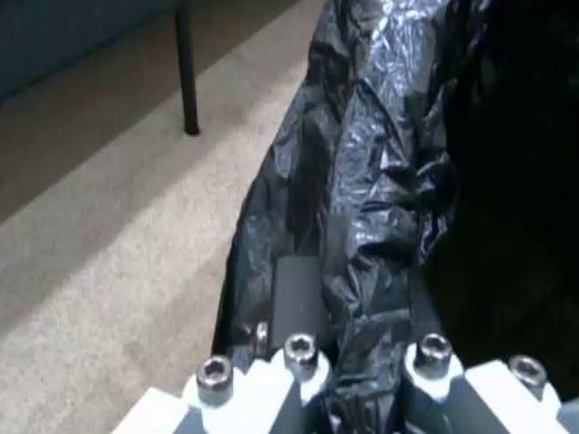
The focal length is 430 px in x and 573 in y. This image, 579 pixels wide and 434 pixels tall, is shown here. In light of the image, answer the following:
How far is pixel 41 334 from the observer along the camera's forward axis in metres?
0.514

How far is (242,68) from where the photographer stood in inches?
37.33

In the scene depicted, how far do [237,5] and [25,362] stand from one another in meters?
0.866

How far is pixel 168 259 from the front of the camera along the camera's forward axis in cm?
60.1

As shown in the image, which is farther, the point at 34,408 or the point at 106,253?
the point at 106,253

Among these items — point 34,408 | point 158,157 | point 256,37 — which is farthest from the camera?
point 256,37

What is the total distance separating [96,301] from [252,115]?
0.409 m

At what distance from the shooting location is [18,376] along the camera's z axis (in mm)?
479

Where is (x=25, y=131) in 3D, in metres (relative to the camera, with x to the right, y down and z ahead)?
(-0.451, -0.109, 0.745)

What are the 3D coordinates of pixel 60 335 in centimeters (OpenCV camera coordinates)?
(-27.5, 10.7, 51.5)

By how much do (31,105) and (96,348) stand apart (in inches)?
18.05

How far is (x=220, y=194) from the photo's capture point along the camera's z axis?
692mm

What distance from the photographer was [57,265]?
57.8 cm

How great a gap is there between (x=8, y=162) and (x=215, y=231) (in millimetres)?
353

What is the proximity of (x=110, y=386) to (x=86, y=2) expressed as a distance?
0.327m

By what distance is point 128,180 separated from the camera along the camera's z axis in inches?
27.36

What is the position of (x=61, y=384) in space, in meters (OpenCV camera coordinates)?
(-0.255, 0.141, 0.476)

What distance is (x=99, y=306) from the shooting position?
545mm

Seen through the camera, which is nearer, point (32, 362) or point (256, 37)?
point (32, 362)

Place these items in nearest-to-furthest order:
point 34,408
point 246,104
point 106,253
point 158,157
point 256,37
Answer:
point 34,408, point 106,253, point 158,157, point 246,104, point 256,37

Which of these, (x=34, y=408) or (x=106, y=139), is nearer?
(x=34, y=408)

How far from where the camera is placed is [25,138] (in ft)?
2.413
